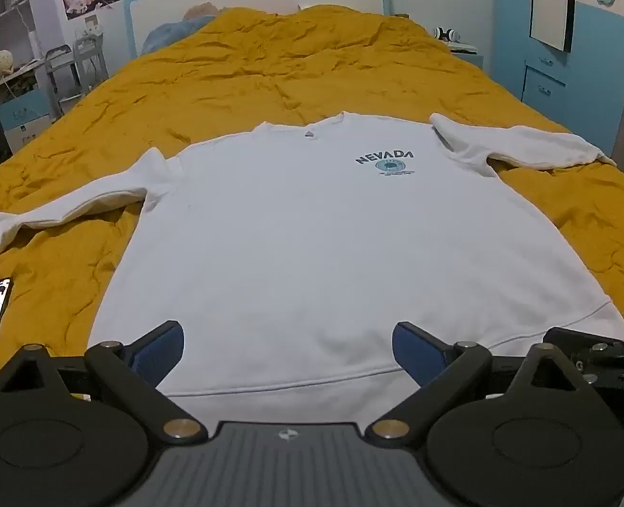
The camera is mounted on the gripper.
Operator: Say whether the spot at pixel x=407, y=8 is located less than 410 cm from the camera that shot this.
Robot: yes
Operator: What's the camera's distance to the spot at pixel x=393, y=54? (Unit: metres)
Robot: The depth is 1.155 m.
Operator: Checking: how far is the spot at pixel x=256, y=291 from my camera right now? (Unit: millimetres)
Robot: I'd estimate 297 mm.
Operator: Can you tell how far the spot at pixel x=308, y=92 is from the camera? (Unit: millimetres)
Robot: Around 824 mm.
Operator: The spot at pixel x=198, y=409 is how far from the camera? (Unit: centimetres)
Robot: Maybe 21.8 cm.
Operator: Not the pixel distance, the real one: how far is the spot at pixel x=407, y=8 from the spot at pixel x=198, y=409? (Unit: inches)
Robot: Around 87.3 in.
